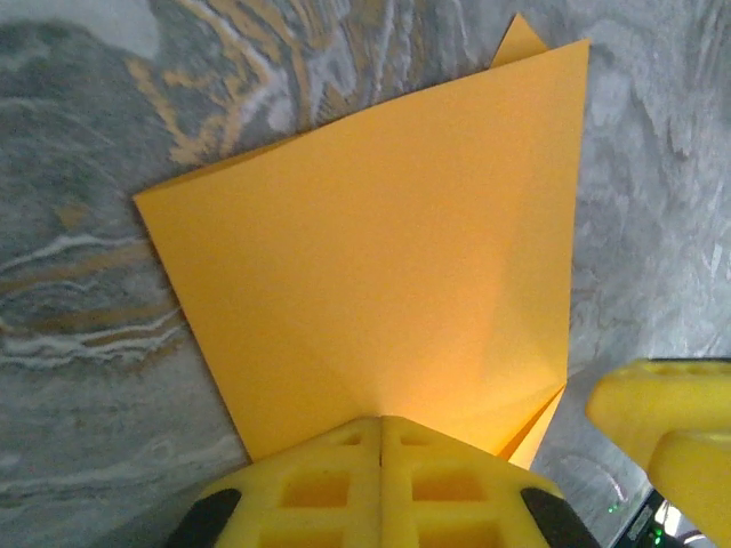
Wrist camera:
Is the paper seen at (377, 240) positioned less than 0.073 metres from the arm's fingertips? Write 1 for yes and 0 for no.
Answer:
1
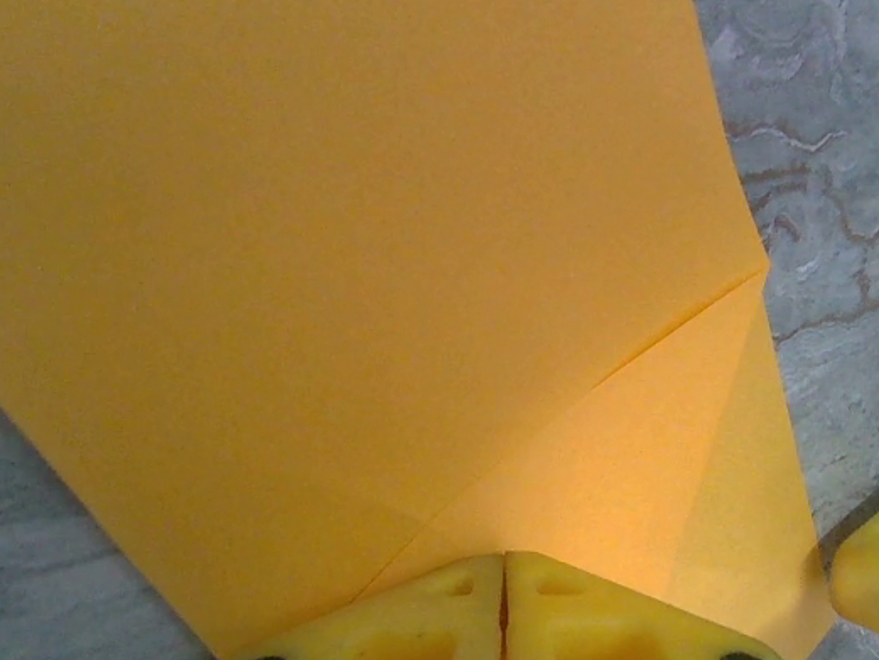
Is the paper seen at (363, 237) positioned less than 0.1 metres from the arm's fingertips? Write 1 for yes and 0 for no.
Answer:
1
